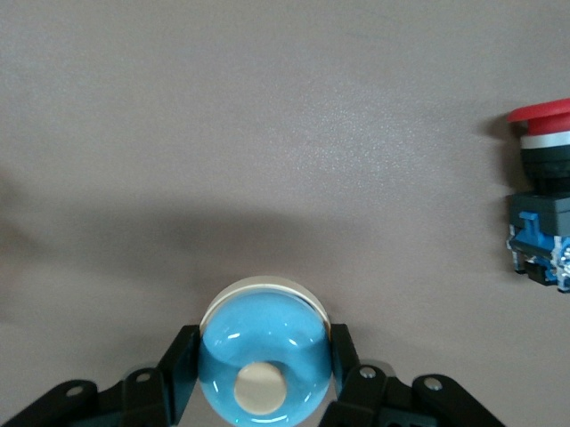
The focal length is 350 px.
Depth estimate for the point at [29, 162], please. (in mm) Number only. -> 156
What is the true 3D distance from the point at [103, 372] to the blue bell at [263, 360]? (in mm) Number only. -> 91
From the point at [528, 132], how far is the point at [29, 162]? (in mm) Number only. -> 219
